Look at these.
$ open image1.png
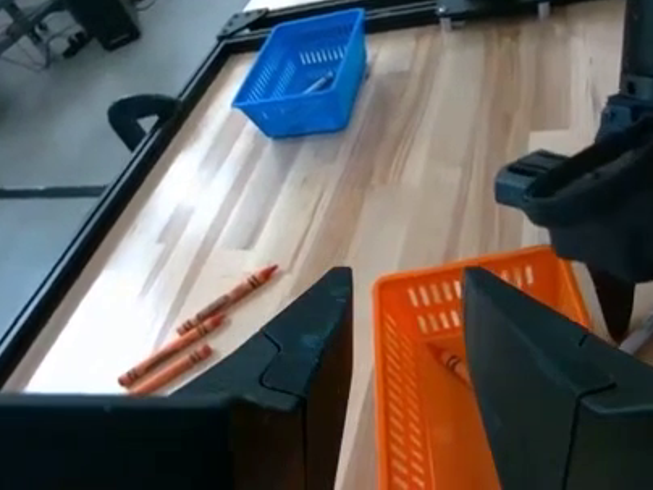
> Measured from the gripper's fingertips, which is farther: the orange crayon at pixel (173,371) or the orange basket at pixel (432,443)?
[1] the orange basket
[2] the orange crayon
2
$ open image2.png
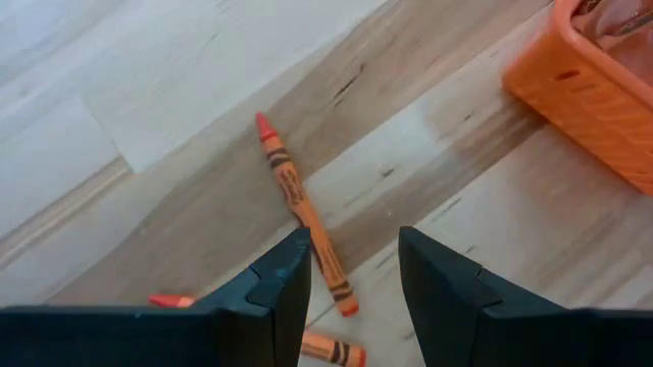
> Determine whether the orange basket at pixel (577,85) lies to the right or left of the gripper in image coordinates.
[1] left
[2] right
2
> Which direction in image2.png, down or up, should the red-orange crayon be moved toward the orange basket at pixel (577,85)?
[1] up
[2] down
1
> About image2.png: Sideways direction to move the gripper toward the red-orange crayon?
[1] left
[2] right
1
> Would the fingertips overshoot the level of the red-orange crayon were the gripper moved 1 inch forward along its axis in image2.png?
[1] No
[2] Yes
1
